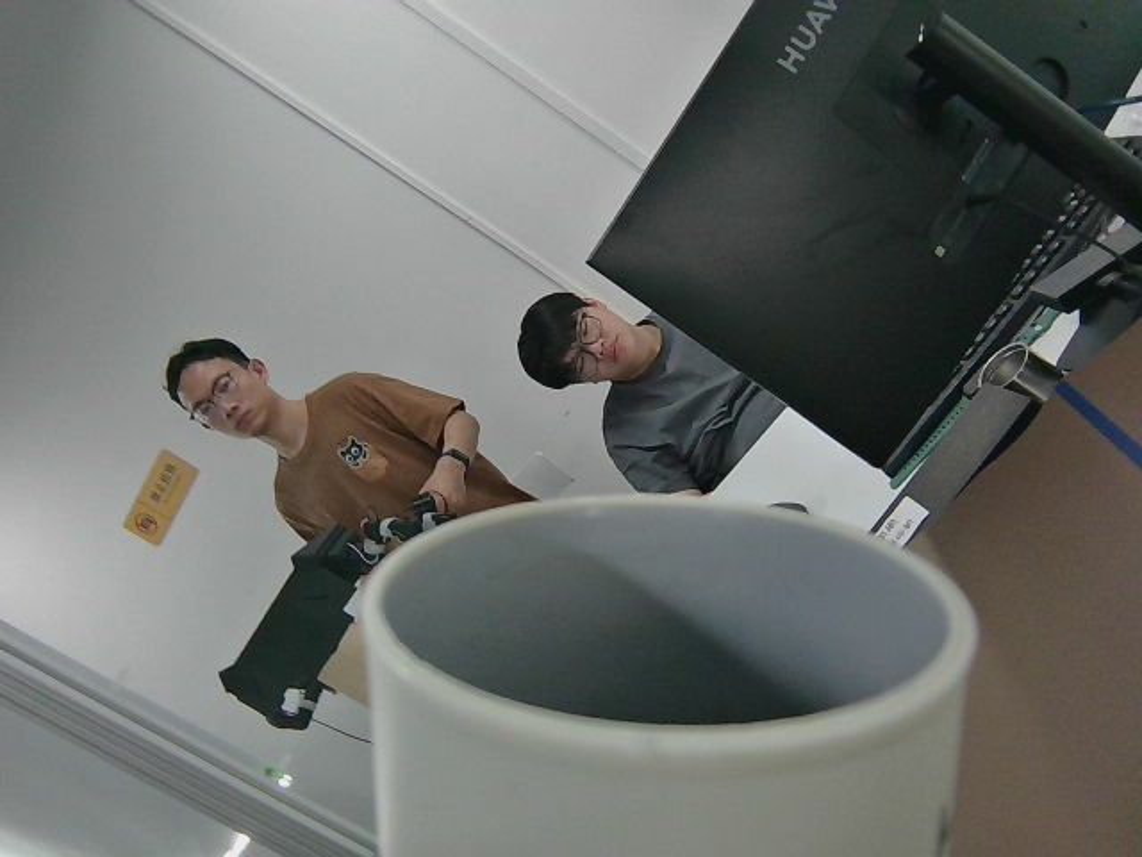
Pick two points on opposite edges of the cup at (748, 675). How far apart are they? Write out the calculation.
Real span ≈ 7.5 cm
Edges: (370, 675), (966, 675)
Apparent span = 966 - 370 = 596 px
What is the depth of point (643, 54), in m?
2.300
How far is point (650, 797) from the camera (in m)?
0.086
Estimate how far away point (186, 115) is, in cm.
246.8
